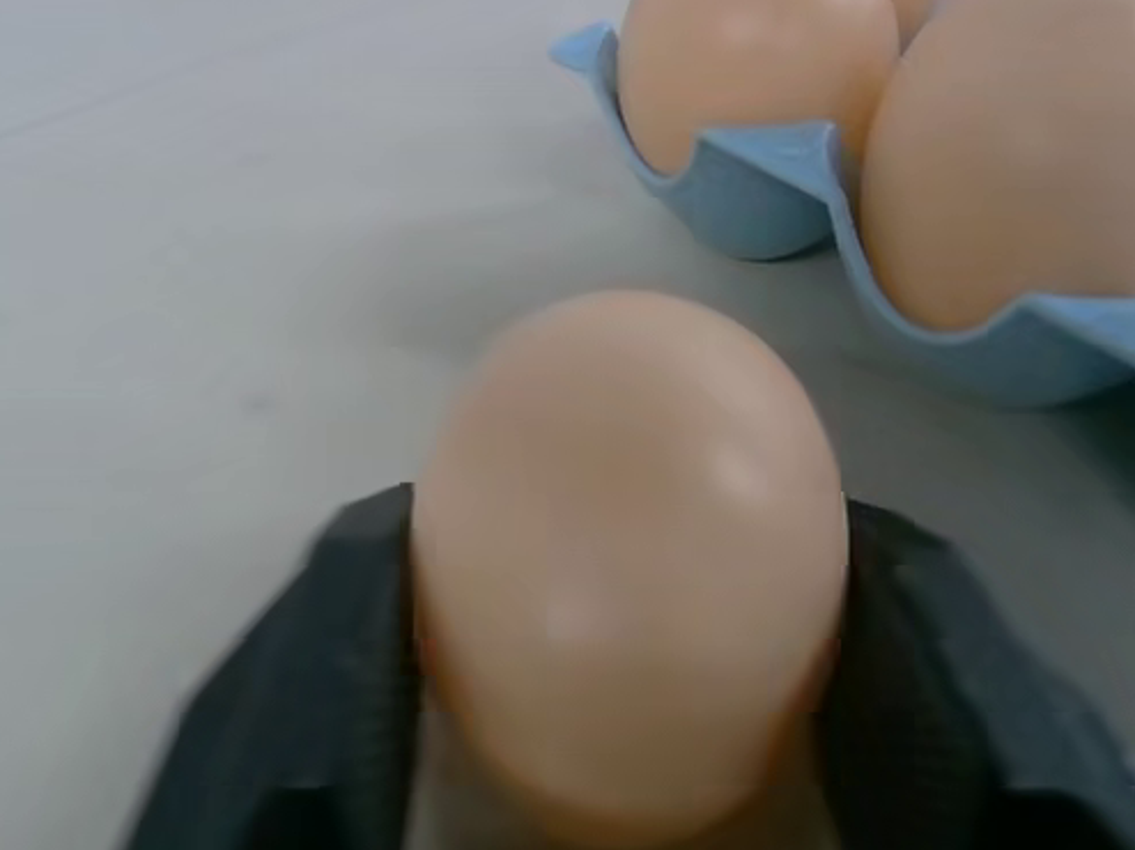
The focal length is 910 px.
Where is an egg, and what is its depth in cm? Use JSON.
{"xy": [630, 518], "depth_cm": 7.2}
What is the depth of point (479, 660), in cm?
7.4
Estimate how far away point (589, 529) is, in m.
0.072
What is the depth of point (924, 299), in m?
0.105
